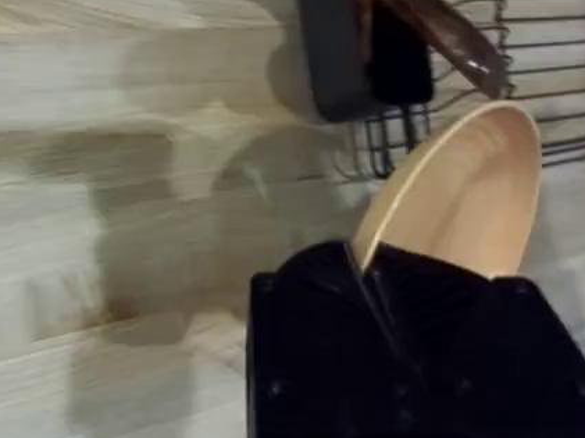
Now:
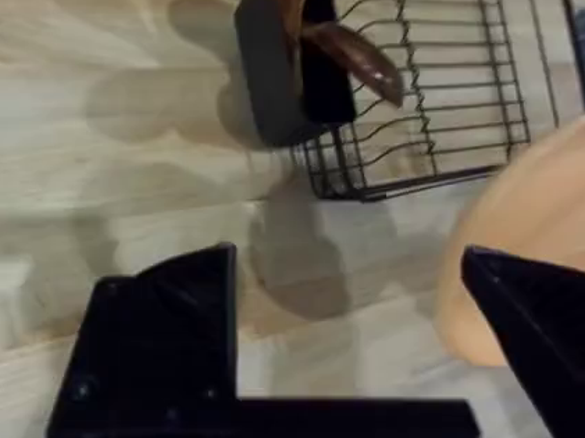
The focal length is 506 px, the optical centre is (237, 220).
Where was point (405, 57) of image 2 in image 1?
[492, 12]
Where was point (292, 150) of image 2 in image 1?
[352, 123]
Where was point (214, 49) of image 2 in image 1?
[267, 4]
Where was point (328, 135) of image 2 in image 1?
[395, 106]
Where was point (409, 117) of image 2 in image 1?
hidden
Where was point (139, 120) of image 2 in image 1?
[179, 89]
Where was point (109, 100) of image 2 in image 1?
[145, 67]
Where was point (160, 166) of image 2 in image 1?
[201, 142]
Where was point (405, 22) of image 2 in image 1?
out of view
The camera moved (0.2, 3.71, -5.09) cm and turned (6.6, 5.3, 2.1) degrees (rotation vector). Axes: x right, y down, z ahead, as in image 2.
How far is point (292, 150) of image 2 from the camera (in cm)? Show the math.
Same point in image 1: (352, 123)
Lens distortion: small
Corrected for the turn = (352, 123) rotated by (-6.6, -5.3, -2.1) degrees = (300, 180)
Parallax in y = 180 - 150 = 30 px
Pixels from centre = 180 - 220 = -40 px
Depth = (focal length · move down - pixels from centre · move ahead) / parallax = (506 · 3.71 - (-40) · (-5.09)) / 30 = (1877.26 - 203.6) / 30 = 1673.66 / 30 = 55.8 cm
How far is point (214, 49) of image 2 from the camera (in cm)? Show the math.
Same point in image 1: (267, 4)
Lens distortion: small
Corrected for the turn = (267, 4) rotated by (-6.6, -5.3, -2.1) degrees = (213, 70)
Parallax in y = 70 - 49 = 21 px
Pixels from centre = 70 - 220 = -150 px
Depth = (focal length · move down - pixels from centre · move ahead) / parallax = (506 · 3.71 - (-150) · (-5.09)) / 21 = (1877.26 - 763.5) / 21 = 1113.76 / 21 = 53.0 cm
